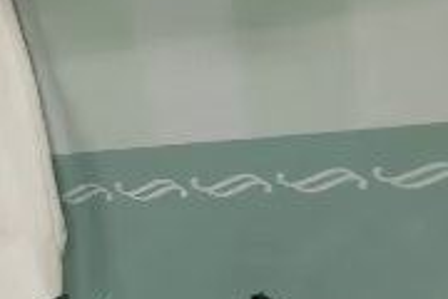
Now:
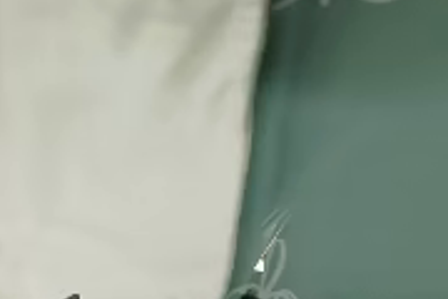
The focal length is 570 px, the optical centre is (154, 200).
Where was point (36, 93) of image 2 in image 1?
out of view
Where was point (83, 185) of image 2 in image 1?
out of view
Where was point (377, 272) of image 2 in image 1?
out of view
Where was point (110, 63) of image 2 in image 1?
out of view
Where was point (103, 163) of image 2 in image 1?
out of view
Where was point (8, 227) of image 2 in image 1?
out of view
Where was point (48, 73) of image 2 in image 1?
out of view
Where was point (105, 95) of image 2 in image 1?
out of view
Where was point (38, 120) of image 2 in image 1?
out of view
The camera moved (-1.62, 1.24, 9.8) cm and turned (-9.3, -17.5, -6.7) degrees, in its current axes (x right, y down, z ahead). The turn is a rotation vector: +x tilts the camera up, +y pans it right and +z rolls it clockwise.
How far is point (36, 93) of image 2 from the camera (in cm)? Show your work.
Same point in image 1: out of view, so can't triangulate
Depth ≈ 27.3 cm
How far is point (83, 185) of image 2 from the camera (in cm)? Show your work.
Same point in image 1: out of view, so can't triangulate
Depth ≈ 28.4 cm
